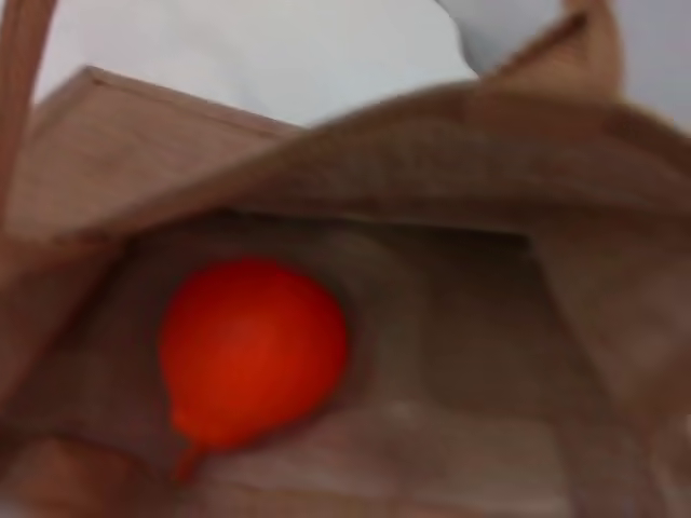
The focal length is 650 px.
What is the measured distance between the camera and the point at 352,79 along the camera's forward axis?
18.24 inches

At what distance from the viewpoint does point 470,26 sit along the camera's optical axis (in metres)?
0.519

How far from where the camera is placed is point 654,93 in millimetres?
413

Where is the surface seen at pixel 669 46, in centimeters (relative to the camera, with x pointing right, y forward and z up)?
(18.9, 39.3, 12.7)

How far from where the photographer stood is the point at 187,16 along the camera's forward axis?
0.478 metres

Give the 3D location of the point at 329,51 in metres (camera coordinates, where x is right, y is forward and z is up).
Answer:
(-0.017, 0.477, 0.152)

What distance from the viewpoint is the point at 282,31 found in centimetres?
48.3

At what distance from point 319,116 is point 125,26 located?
0.155m

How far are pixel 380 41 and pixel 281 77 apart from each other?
0.289 feet

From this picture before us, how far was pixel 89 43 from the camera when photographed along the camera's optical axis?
44.9 centimetres

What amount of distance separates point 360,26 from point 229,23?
0.097 meters

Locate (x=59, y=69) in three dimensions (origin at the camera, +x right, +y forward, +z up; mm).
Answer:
(-190, 428, 124)

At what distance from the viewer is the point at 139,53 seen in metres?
0.449

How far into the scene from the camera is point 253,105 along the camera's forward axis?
435 millimetres

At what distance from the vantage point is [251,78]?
0.450m
